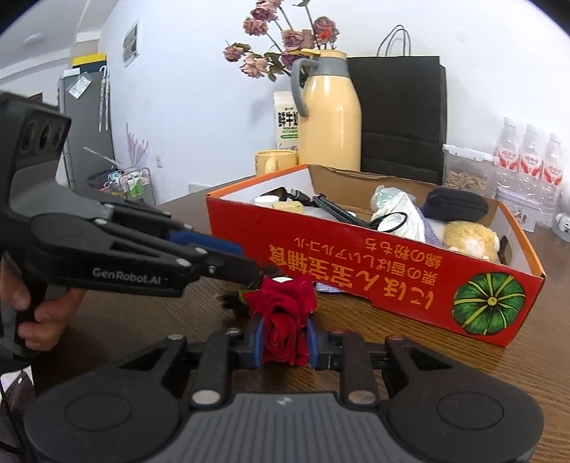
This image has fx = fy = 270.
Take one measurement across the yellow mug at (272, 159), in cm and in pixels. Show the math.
True size ~ 9.4 cm
Edges: (255, 164), (297, 154)
Size in the image = sqrt((297 - 255)**2 + (164 - 154)**2) = 43 px
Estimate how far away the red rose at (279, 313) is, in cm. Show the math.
True size ~ 4.5 cm
Edges: (278, 282), (282, 362)
Size in the image = sqrt((282 - 278)**2 + (362 - 282)**2) = 80 px
Distance = focal length * true size / size in the image = 270 * 4.5 / 80 = 15.2 cm
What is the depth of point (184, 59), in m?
1.01
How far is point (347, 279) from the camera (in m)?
0.22
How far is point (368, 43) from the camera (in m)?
0.52
